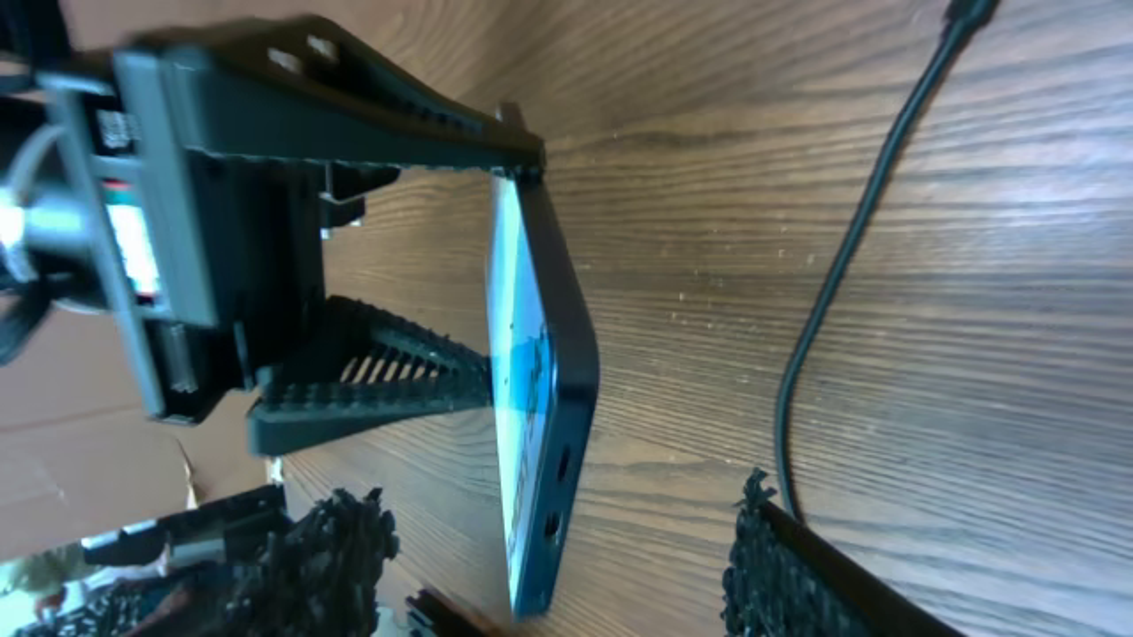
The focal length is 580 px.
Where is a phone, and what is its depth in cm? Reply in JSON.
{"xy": [540, 330], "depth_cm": 10.0}
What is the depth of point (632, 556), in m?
0.327
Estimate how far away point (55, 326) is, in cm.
66.7
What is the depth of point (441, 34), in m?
0.386
